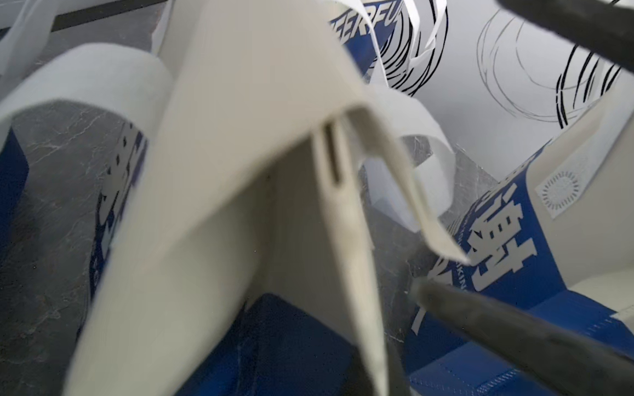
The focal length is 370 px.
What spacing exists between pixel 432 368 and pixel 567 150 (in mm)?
201

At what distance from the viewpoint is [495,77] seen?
1.802 feet

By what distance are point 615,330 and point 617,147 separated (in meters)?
0.119

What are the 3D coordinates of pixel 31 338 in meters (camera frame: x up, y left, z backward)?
(-0.082, 0.181, -0.281)

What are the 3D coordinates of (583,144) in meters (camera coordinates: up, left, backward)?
(0.032, -0.171, -0.209)

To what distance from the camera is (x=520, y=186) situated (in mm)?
259

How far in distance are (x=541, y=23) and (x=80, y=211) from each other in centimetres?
35.0

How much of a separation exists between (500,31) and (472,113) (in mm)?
139

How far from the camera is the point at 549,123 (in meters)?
0.542

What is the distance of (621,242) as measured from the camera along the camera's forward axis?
182mm

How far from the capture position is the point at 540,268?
0.744 ft

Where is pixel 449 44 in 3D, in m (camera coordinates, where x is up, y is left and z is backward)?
(0.239, -0.220, -0.560)

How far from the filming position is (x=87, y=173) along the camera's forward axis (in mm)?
347

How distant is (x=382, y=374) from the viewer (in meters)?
0.076

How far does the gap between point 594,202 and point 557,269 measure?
4.5cm

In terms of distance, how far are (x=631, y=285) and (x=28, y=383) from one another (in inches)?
14.51

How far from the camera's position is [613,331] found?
0.748ft

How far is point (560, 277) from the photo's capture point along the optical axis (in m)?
0.214
